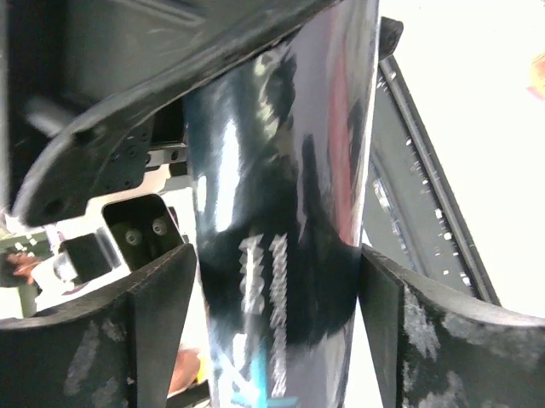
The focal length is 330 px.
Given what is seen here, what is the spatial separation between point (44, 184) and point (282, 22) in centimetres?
8.0

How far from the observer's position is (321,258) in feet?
0.35

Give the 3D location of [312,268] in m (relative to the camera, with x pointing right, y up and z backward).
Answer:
(0.012, -0.019, -0.106)

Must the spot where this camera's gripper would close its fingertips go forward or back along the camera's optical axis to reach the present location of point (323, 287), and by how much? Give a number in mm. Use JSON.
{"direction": "back", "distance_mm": 40}

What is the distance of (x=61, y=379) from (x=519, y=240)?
0.36 meters

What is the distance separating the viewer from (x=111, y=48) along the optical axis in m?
0.09

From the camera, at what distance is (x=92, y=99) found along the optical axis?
0.296 ft

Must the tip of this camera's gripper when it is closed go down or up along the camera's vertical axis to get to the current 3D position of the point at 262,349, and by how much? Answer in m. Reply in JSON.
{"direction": "down", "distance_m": 0.028}

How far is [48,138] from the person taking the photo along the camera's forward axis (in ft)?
0.33

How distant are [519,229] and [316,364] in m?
0.28

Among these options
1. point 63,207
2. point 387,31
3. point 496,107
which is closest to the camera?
point 63,207

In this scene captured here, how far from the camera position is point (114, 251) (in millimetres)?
168

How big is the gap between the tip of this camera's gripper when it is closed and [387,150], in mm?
310

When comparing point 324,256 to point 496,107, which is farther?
point 496,107

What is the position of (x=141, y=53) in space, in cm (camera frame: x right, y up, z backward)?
(-3.4, 3.9, -8.3)

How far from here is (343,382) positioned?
12.7 cm

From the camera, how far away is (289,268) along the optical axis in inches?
4.08

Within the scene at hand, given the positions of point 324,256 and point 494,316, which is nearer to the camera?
point 494,316

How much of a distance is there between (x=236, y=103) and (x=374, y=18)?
4.5cm

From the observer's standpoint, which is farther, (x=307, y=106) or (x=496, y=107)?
(x=496, y=107)

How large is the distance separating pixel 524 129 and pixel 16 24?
0.34 metres

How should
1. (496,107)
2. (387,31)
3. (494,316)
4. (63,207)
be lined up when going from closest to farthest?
1. (494,316)
2. (63,207)
3. (387,31)
4. (496,107)

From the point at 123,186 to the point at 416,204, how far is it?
335 millimetres

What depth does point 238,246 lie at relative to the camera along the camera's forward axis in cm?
10.2

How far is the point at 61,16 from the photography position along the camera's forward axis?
3.53 inches

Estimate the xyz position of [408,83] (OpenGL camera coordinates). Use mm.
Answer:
(147, 138, -368)

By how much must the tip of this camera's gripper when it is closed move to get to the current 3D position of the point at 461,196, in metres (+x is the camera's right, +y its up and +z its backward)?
(0.193, 0.031, -0.192)
